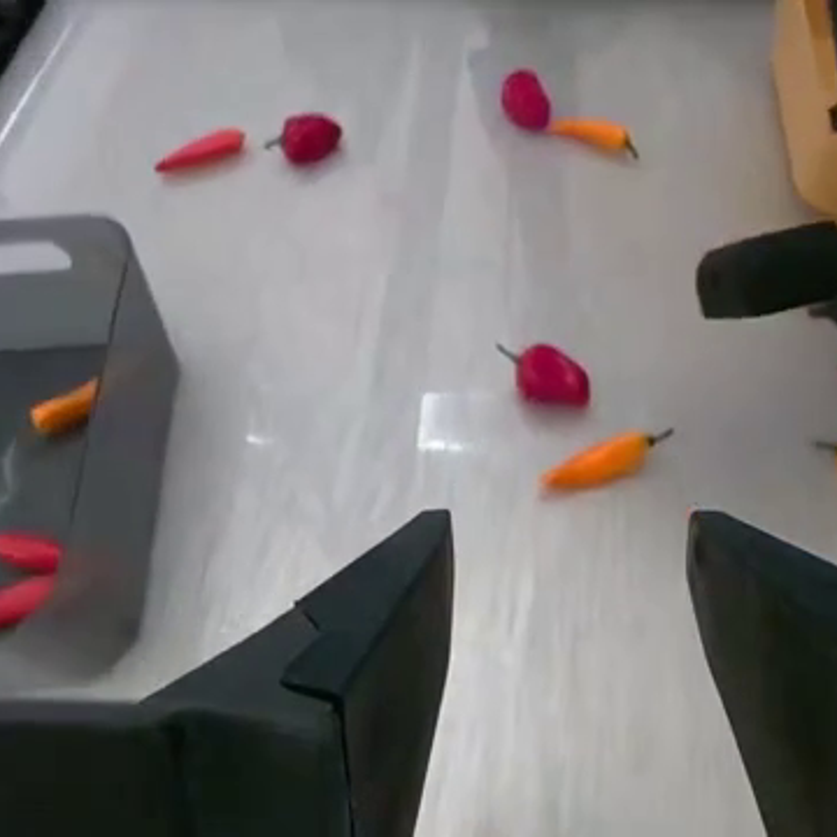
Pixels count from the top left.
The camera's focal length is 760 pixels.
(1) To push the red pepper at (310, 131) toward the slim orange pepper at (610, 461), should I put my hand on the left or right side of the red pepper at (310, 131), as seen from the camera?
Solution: left
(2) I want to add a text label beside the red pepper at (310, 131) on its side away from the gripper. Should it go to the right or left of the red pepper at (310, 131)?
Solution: left
